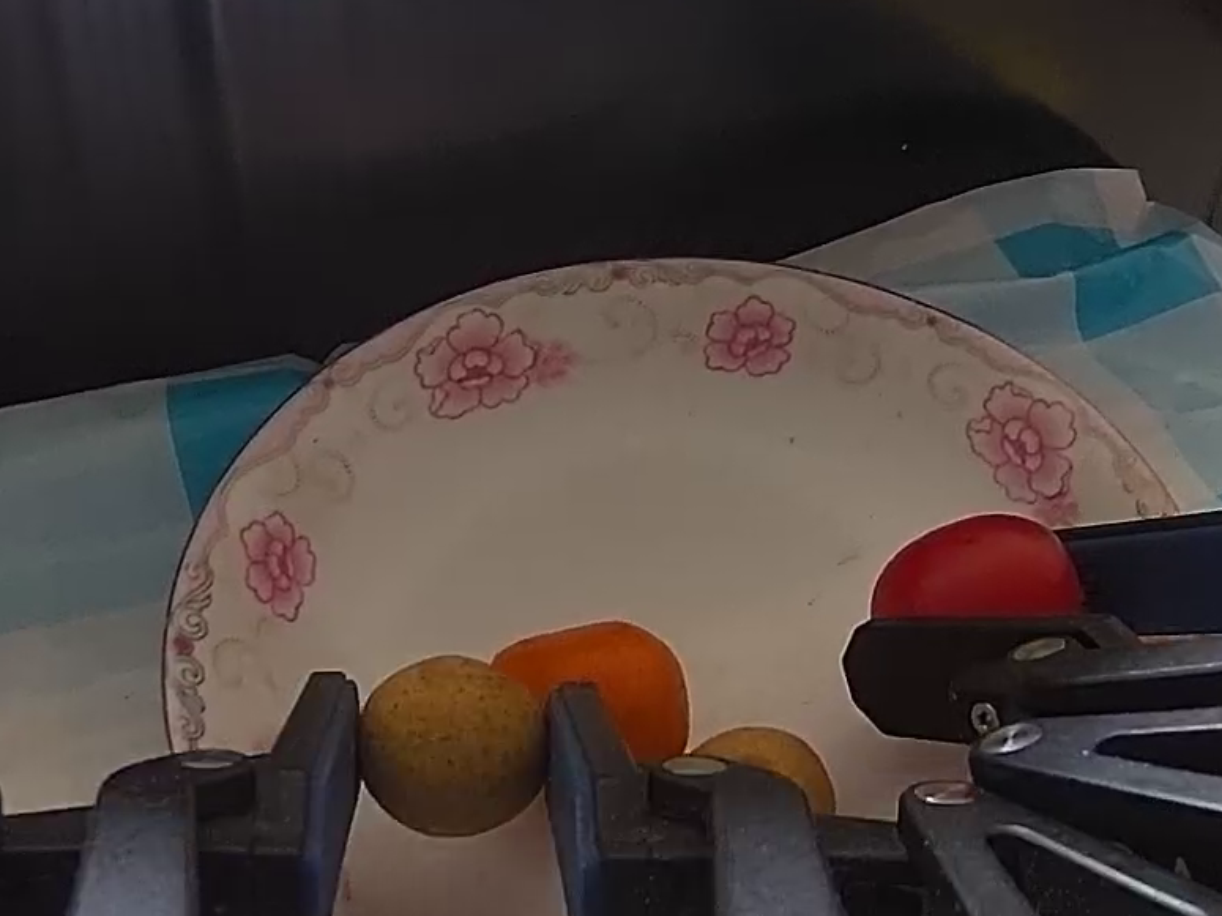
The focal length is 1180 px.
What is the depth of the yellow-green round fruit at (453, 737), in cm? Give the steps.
Physical size ≈ 2.3 cm
Edge pixels: (453, 656), (453, 836)
Size in pixels = 836 − 656 = 180 px
Distance from the camera = focal length × physical size / size in pixels = 1180 × 2.3 / 180 = 15.1 cm
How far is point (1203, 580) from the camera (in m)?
0.149
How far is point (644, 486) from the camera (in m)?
0.237
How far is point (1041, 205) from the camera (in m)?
0.304
